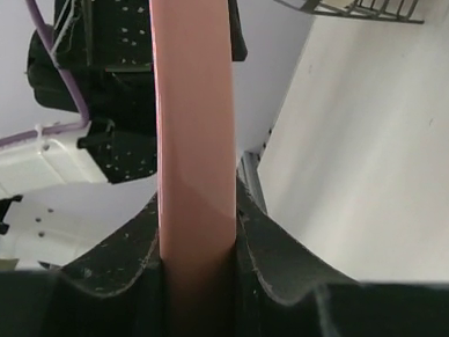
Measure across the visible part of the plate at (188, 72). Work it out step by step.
Real size ≈ 1.4 cm
Opposite edges: (158, 111), (233, 108)
Size in the image = sqrt((233 - 158)^2 + (111 - 108)^2) = 75 px
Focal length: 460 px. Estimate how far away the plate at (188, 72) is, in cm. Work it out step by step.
Depth = focal length * real size / size in the image = 460 * 1.4 / 75 = 8.6 cm
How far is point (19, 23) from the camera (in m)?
0.743
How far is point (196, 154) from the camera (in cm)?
8.3
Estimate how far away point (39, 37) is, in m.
0.362
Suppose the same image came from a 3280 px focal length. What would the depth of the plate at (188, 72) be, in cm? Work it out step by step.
Depth = focal length * real size / size in the image = 3280 * 1.4 / 75 = 61.2 cm
